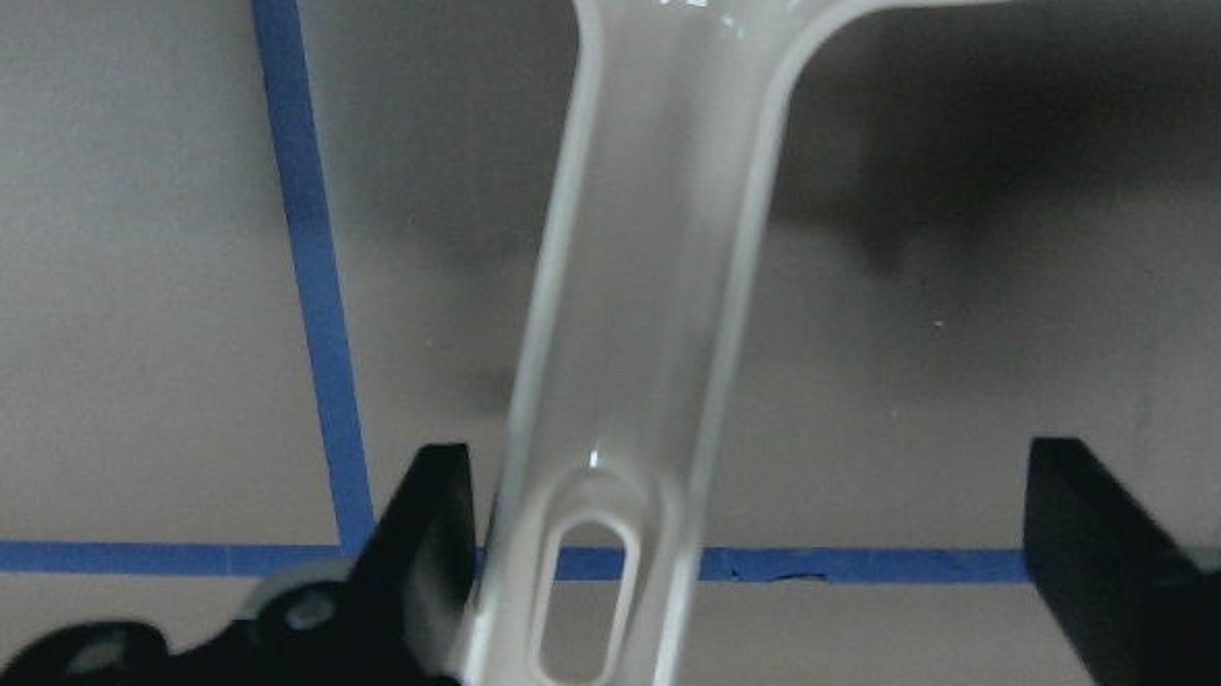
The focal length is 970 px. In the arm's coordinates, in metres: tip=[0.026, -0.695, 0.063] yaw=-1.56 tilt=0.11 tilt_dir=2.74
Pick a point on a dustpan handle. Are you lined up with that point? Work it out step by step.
Dustpan handle: pixel (625, 353)
Spot straight below the gripper: (749, 313)
Gap right in the picture ≈ -0.022 m
Gap up in the picture ≈ 0.012 m (measured parallel to the ground, though from here the point appears below the landing spot)
Picture right, in the arm's axes = (cos(yaw), sin(yaw)) = (cos(-1.56), sin(-1.56)) = (0.011, -1.000)
Picture up, in the arm's axes = (-sin(yaw), cos(yaw)) = (1.000, 0.011)
Move = gap right · picture right + gap up · picture up = -0.022 · (0.011, -1.000) + 0.012 · (1.000, 0.011) = (0.012, 0.022) m
New position = tip + move = (0.026, -0.695) + (0.012, 0.022) = (0.038, -0.673) m
Distance to move = √(0.012² + 0.022²) = 0.025 m
Lined up (within 0.02 m)? 0.025 ≥ 0.02, so no
